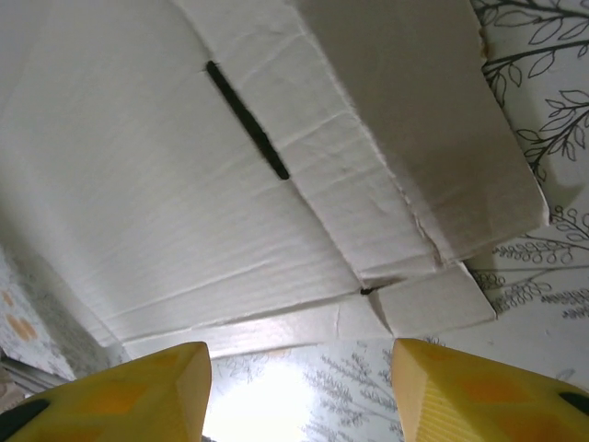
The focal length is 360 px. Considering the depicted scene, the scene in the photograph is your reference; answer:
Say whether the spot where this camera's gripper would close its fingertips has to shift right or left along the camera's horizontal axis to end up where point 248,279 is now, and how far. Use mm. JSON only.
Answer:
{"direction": "left", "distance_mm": 23}

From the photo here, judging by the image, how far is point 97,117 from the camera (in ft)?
0.56

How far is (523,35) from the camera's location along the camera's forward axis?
77 millimetres

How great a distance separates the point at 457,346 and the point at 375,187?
6.2 centimetres

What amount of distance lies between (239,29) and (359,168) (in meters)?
0.06

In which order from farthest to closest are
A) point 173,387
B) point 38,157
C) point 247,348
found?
point 38,157 > point 247,348 > point 173,387

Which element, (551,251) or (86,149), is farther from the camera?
(86,149)

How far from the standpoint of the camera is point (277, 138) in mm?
121

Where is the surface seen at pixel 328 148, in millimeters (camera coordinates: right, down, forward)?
(10, -23, 113)

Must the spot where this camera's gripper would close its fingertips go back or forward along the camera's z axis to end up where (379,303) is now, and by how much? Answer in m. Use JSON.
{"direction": "forward", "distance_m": 0.036}

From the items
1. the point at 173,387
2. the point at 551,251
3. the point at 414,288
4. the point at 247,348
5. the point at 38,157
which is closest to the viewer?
the point at 173,387

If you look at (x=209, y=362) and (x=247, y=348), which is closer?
(x=209, y=362)

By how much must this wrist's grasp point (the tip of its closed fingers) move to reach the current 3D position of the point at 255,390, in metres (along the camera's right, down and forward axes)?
(-0.025, 0.060, 0.109)

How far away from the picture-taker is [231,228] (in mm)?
152

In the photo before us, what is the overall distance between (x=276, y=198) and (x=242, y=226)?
0.079 ft

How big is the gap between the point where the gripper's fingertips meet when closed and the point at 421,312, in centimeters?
5.0

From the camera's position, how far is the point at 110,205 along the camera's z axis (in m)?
0.19

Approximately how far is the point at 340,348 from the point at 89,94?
0.16m

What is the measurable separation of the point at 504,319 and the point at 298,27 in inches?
4.15

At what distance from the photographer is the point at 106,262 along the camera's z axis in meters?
0.23

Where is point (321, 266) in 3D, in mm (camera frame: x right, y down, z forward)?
(9, 17, 136)

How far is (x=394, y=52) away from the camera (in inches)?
3.60

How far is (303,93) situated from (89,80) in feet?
0.37

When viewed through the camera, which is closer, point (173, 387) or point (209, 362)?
point (173, 387)

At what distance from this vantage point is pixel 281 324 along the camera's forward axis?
6.42 inches

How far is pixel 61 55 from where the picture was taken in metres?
0.16

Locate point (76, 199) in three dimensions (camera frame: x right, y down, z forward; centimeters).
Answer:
(-13.0, -1.3, 21.0)
